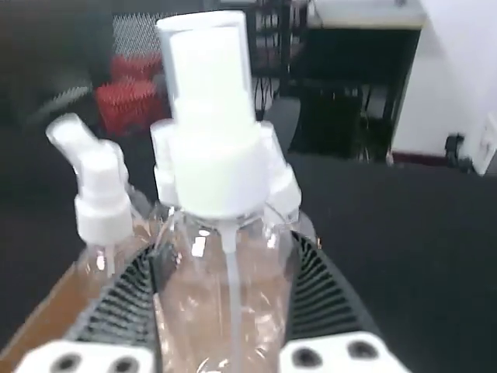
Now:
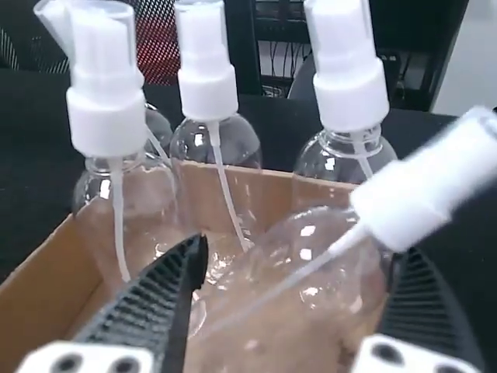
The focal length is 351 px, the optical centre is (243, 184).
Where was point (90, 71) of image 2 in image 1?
[92, 192]
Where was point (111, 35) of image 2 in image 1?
[106, 170]
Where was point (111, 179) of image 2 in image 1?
[106, 259]
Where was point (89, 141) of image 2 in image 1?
[91, 235]
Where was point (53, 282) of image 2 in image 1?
[57, 334]
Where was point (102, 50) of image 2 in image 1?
[100, 180]
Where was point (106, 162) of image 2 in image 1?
[102, 248]
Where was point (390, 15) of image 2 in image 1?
[350, 52]
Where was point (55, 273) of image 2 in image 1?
[59, 326]
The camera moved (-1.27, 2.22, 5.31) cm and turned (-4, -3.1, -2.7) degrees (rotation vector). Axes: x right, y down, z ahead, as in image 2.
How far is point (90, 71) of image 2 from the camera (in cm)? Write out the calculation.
Match in image 1: (92, 192)
Lens distortion: small
With the camera's turn undone = (92, 192) rotated by (4, 3.1, 2.7) degrees = (114, 161)
Shift in y = 161 - 71 = 90 px
Pixels from centre = 161 - 184 = -23 px
Depth = (focal length · move down - pixels from centre · move ahead) / shift = (351 · 2.22 - (-23) · 5.31) / 90 = (779.22 - (-122.13)) / 90 = 901.35 / 90 = 10.0 cm
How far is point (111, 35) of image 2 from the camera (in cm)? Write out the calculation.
Match in image 1: (106, 170)
Lens distortion: small
With the camera's turn undone = (106, 170) rotated by (4, 3.1, 2.7) degrees = (128, 140)
Shift in y = 140 - 35 = 105 px
Pixels from centre = 140 - 184 = -44 px
Depth = (focal length · move down - pixels from centre · move ahead) / shift = (351 · 2.22 - (-44) · 5.31) / 105 = (779.22 - (-233.64)) / 105 = 1012.86 / 105 = 9.6 cm
